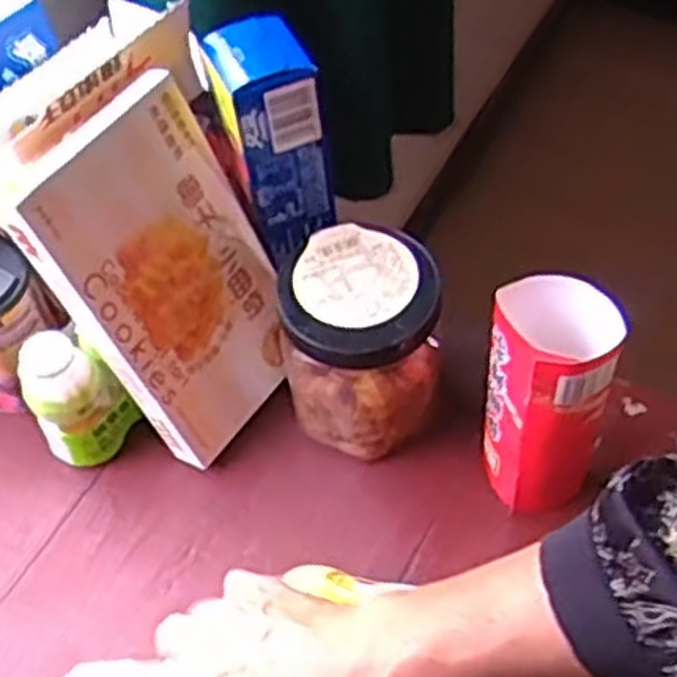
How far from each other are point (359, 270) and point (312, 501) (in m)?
0.142

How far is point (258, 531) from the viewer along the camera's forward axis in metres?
0.562

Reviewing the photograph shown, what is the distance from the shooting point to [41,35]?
579 mm

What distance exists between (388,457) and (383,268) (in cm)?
12.5

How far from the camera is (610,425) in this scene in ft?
1.979

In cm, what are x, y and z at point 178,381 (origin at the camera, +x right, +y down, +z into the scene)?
(-9.1, 2.6, 55.6)

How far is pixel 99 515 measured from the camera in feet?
1.914

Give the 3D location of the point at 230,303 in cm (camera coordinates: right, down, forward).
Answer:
(-6.3, -2.0, 57.6)

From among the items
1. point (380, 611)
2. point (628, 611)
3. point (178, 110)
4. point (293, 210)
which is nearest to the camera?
point (628, 611)

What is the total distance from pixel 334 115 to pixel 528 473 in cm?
49.0

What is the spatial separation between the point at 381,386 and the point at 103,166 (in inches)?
7.35

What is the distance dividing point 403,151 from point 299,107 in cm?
49.1

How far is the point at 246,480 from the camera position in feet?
1.908

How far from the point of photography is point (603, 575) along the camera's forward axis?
387 millimetres

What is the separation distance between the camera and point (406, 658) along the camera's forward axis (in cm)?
40.5

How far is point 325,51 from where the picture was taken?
850 millimetres

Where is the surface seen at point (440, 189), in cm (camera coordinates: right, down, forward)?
(18.6, -26.9, 179.4)

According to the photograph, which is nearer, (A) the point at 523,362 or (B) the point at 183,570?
(A) the point at 523,362

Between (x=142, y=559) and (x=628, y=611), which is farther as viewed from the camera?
(x=142, y=559)

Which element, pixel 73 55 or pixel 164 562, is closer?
pixel 164 562

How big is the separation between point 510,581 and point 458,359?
221 millimetres

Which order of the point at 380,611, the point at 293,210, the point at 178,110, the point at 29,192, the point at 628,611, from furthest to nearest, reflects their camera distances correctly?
the point at 293,210, the point at 178,110, the point at 29,192, the point at 380,611, the point at 628,611

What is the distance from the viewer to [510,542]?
56.1cm
